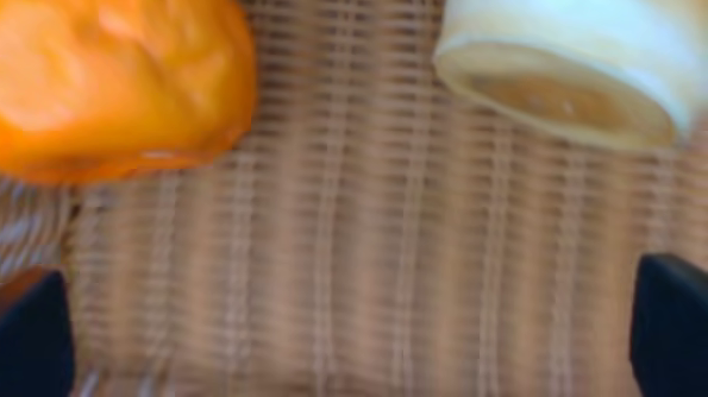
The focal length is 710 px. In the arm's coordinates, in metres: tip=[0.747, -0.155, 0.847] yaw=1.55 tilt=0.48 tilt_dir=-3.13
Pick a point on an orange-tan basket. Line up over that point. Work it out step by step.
Orange-tan basket: pixel (339, 220)
Where the gripper would land: (344, 243)
Error right in the image: about -0.001 m
Error up in the image: about 0.007 m
Image right, in the arm's axes = (cos(yaw), sin(yaw)) = (cos(1.55), sin(1.55)) = (0.021, 1.000)
Image up, in the arm's axes = (-sin(yaw), cos(yaw)) = (-1.000, 0.021)
Move = error right * image right + error up * image up = -0.001 * (0.021, 1.000) + 0.007 * (-1.000, 0.021) = (-0.007, -0.001) m
Target = tip + move = (0.747, -0.155) + (-0.007, -0.001) = (0.740, -0.156) m
Distance to move = sqrt((-0.007)^2 + (-0.001)^2) = 0.007 m
Already lined up (within 0.02 m)? 0.007 < 0.02, so yes
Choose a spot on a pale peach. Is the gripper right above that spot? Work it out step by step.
Pale peach: pixel (577, 23)
Where the gripper would land: (344, 243)
Error right in the image: about 0.052 m
Error up in the image: about 0.054 m
Image right, in the arm's axes = (cos(yaw), sin(yaw)) = (cos(1.55), sin(1.55)) = (0.021, 1.000)
Image up, in the arm's axes = (-sin(yaw), cos(yaw)) = (-1.000, 0.021)
Move = error right * image right + error up * image up = 0.052 * (0.021, 1.000) + 0.054 * (-1.000, 0.021) = (-0.053, 0.053) m
Target = tip + move = (0.747, -0.155) + (-0.053, 0.053) = (0.694, -0.102) m
Distance to move = sqrt((-0.053)^2 + 0.053^2) = 0.075 m
Lined up (within 0.02 m)? 0.075 >= 0.02, so no
